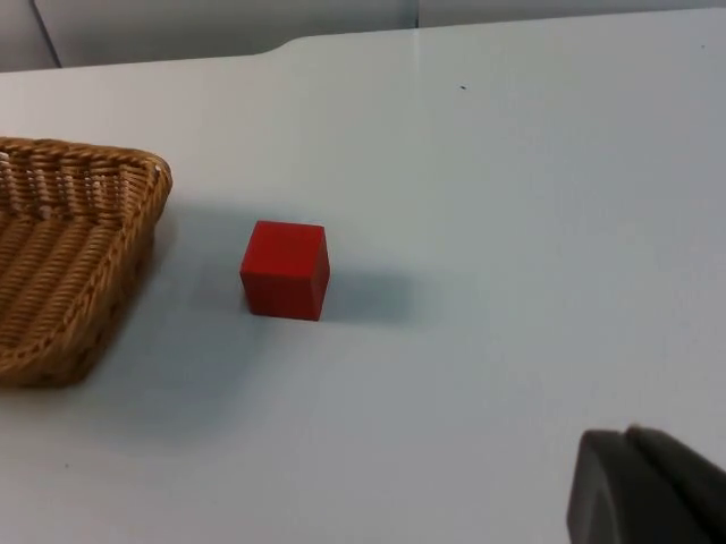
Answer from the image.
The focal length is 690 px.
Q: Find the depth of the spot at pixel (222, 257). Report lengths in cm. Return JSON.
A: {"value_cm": 53.0}
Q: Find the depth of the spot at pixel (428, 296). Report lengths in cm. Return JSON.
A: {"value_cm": 49.2}
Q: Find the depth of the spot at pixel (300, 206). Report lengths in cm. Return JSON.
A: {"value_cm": 56.4}
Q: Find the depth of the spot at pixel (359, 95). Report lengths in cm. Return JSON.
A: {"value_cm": 66.4}
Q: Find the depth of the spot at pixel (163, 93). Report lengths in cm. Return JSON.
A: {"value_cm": 68.4}
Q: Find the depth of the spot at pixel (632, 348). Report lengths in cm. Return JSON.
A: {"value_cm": 45.2}
